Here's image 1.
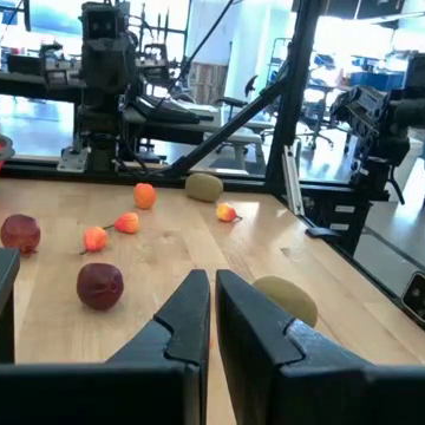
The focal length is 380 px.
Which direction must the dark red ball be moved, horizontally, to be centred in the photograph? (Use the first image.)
right

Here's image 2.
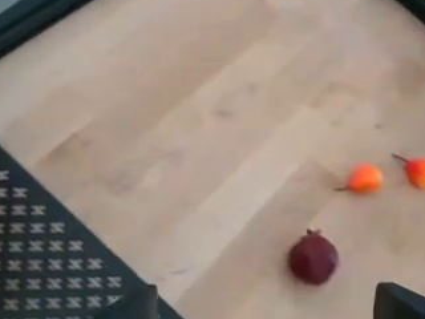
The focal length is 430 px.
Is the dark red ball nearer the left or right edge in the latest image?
right

